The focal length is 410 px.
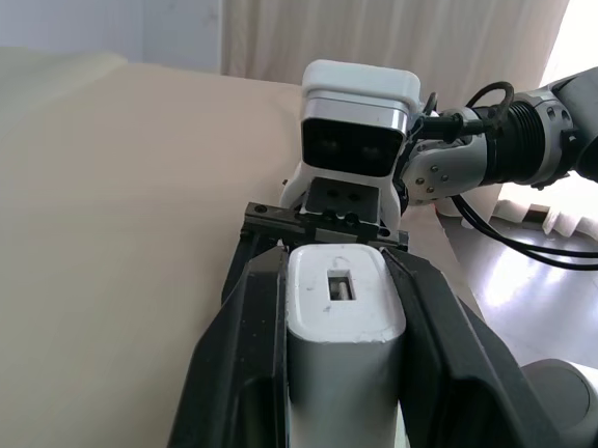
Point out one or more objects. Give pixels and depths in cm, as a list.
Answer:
- white charger (342, 332): 7.1 cm

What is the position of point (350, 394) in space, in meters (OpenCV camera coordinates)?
(0.009, 0.031, 0.074)

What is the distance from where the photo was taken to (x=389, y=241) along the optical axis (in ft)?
0.62

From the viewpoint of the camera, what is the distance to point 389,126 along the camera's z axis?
158 millimetres

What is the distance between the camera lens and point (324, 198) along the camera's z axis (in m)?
0.20

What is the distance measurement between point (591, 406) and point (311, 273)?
344mm

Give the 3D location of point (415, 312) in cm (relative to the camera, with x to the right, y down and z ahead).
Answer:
(2.0, 1.5, 7.0)

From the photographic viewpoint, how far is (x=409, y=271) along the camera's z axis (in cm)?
8.1

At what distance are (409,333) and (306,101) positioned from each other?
11.4 centimetres

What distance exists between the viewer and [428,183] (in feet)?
0.94

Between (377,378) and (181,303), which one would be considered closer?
(377,378)

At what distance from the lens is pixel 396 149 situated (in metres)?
0.17

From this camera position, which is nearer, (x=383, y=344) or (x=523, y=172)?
(x=383, y=344)

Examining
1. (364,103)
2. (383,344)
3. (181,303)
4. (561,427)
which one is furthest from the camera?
(561,427)

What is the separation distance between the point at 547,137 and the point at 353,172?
0.17 meters

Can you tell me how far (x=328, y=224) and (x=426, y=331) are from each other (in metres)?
0.13

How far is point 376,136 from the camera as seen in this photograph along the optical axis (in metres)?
0.16

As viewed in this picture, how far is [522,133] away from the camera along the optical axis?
0.909 ft
